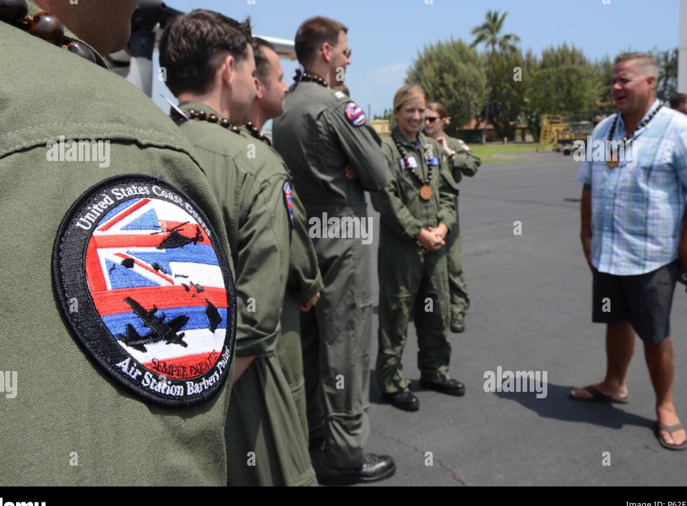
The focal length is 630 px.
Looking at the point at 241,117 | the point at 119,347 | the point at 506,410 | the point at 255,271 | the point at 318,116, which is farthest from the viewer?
the point at 506,410

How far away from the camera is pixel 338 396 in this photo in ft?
10.8

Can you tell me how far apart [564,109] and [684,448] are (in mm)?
57187

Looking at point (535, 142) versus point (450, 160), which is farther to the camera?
point (535, 142)

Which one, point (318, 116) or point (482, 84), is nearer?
point (318, 116)

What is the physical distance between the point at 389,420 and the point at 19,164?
371cm

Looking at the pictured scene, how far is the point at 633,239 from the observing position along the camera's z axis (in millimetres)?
3758

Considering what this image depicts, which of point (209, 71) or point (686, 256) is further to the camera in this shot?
point (686, 256)

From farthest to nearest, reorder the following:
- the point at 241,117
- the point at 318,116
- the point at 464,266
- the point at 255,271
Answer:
the point at 464,266, the point at 318,116, the point at 241,117, the point at 255,271

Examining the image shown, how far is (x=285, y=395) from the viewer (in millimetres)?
2180

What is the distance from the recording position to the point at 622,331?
4.08m

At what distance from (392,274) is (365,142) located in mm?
1327

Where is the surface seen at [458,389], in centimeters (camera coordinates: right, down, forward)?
(80, 94, 433)

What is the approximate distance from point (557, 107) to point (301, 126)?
56928 mm

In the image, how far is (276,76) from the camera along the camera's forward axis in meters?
2.86

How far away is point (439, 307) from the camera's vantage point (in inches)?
175

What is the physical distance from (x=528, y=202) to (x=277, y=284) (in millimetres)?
13091

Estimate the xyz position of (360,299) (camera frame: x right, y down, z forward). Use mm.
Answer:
(92, 248, 3359)

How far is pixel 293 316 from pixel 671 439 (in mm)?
2448

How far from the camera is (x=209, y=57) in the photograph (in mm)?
2218

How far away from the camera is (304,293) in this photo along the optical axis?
252cm

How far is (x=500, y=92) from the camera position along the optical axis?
59826 mm

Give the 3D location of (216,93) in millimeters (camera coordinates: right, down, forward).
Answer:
(-460, -581, 2274)
